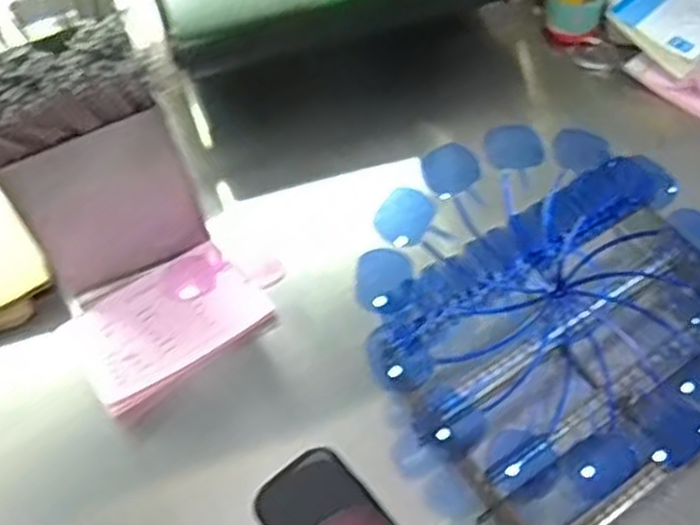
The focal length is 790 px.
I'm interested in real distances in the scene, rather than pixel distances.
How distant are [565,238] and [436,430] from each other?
0.691ft

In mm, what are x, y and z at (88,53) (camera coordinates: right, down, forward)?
(-191, -158, 614)

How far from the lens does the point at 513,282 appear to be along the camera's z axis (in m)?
0.686

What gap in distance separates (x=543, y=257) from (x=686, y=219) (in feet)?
0.523

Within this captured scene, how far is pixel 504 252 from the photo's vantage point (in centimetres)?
69.4

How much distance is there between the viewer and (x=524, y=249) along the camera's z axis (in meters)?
0.699

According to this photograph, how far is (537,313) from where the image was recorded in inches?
26.40

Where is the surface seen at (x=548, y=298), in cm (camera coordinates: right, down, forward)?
(17.6, 3.1, 67.1)

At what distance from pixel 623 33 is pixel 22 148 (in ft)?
2.249

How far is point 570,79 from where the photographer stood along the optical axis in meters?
1.062

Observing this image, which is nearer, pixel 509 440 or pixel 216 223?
pixel 509 440

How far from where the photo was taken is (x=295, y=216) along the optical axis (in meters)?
0.904

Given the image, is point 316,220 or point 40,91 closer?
point 40,91

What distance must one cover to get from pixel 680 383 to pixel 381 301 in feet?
0.913

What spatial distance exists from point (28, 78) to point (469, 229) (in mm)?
367

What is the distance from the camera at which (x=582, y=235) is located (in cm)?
73.0

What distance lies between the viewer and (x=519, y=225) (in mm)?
706

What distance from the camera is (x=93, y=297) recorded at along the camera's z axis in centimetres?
83.9

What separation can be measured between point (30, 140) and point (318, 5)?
0.388 metres

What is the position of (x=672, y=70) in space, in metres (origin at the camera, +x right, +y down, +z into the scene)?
(0.394, -0.235, 0.908)
